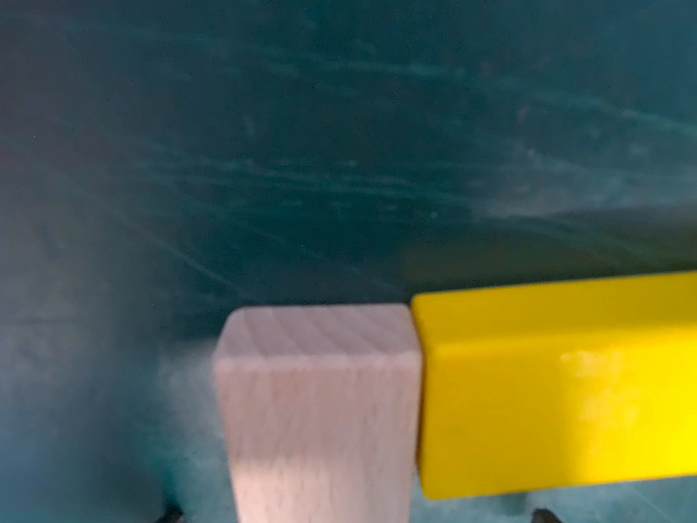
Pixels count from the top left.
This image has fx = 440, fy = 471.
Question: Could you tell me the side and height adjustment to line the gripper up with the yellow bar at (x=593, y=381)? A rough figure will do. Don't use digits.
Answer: right three centimetres; up four centimetres

